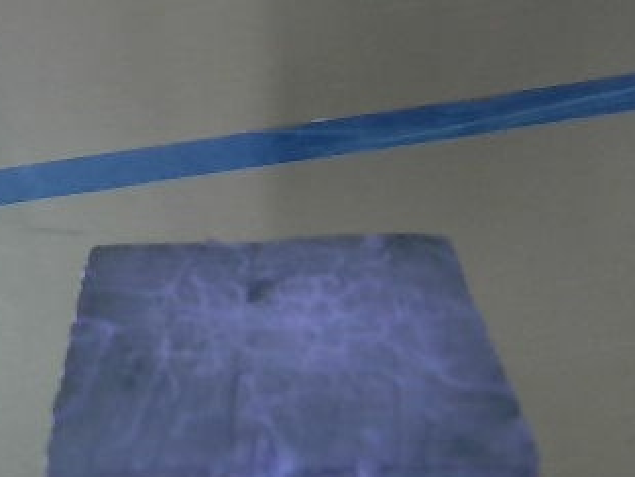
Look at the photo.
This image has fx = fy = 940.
> So how far away from us is pixel (x=448, y=17) in this picture (meters)?
0.246 meters.
> So how far away from us is pixel (x=318, y=149) in this picture (meters)?
0.254 meters.
> So how far away from us is pixel (x=76, y=137) in this picture (meters)?
0.245 meters.
